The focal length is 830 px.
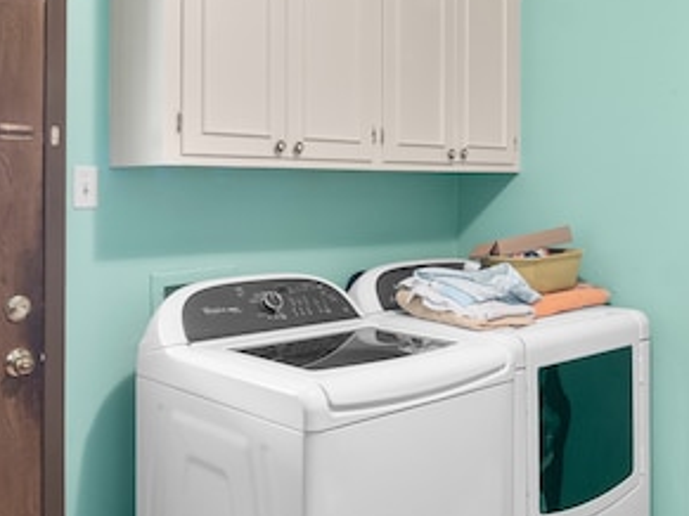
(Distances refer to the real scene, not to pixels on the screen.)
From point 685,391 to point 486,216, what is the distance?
3.07ft

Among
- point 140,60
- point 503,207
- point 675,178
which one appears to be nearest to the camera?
point 140,60

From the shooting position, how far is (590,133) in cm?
277

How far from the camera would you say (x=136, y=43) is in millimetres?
2114

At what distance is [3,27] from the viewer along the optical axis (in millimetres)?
2048

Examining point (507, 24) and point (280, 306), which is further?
point (507, 24)

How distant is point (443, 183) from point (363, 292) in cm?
74

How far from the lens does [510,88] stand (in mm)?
2907

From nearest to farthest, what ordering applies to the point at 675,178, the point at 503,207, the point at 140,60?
the point at 140,60
the point at 675,178
the point at 503,207

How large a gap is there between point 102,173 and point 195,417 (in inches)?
29.0

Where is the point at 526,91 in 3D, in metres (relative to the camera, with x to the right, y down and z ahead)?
(0.65, -0.60, 2.95)

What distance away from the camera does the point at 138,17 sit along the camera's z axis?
210cm

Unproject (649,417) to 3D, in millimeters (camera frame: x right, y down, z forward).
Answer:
(974, 505, 2684)

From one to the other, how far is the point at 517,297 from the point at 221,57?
1.10 meters

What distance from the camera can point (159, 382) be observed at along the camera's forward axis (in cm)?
208

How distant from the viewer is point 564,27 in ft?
9.22

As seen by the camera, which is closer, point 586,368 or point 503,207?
point 586,368

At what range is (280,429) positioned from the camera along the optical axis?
1728 millimetres

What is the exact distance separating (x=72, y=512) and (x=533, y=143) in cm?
189

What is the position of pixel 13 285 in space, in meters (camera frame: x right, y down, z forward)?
(-0.83, 0.06, 2.11)

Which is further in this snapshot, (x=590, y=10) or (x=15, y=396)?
(x=590, y=10)

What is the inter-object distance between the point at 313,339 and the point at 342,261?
655 millimetres

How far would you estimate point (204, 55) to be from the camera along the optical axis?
209 centimetres
